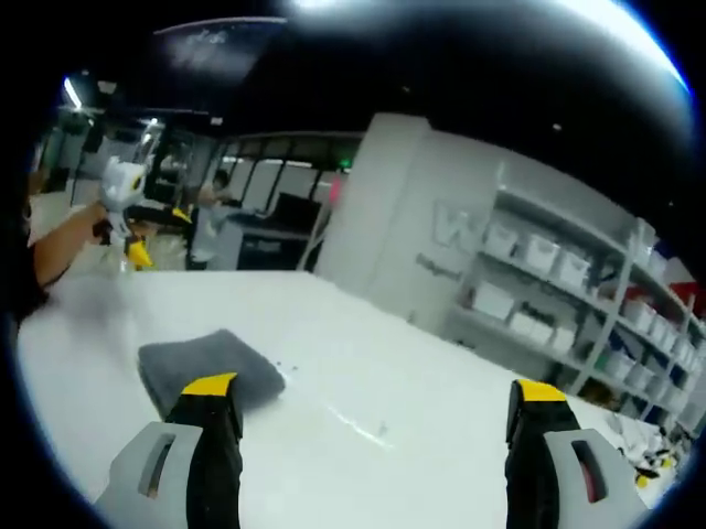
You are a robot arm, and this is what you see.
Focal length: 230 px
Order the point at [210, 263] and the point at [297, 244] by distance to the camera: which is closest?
point at [210, 263]
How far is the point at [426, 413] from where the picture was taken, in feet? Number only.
1.3
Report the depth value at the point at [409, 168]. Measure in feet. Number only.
7.9
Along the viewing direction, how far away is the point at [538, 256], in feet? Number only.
4.9
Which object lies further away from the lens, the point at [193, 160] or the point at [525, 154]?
point at [193, 160]
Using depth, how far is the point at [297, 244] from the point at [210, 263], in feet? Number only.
3.5
